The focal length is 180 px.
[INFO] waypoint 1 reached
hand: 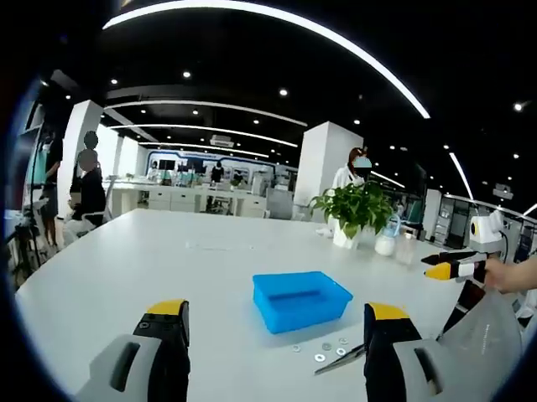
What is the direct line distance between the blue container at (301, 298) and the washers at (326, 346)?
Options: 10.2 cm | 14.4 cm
14.4 cm
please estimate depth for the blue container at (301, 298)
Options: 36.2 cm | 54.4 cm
36.2 cm
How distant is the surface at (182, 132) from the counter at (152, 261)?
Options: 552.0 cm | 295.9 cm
552.0 cm
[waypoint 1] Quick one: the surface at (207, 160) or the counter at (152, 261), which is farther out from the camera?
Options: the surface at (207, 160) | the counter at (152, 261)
the surface at (207, 160)
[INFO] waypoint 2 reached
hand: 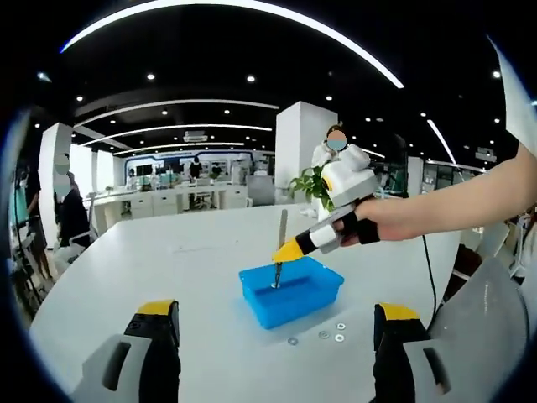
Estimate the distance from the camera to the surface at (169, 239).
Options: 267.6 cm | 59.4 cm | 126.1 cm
59.4 cm
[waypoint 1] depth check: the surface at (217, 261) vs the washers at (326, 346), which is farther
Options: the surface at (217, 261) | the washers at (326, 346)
the surface at (217, 261)
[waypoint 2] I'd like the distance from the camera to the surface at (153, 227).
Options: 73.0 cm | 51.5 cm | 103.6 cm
73.0 cm
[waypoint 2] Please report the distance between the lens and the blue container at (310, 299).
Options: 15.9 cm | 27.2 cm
27.2 cm
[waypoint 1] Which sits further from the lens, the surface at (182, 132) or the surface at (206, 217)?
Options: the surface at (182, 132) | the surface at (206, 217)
the surface at (182, 132)
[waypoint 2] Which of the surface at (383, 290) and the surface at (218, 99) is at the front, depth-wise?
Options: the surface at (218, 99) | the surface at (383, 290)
the surface at (383, 290)
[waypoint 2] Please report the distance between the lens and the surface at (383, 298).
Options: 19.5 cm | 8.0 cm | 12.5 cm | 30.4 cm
30.4 cm
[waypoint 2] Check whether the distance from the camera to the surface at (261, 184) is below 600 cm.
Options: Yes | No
Yes
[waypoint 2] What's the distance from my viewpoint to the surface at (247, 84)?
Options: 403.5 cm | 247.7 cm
247.7 cm
